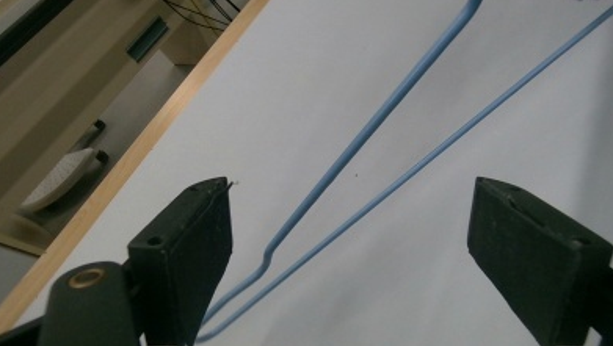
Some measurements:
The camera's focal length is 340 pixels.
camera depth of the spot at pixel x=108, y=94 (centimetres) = 130.3
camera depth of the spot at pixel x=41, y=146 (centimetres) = 116.8
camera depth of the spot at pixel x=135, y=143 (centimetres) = 49.7
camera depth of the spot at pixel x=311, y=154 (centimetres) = 31.1
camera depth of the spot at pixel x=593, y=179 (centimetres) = 19.8
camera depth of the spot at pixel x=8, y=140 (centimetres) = 109.8
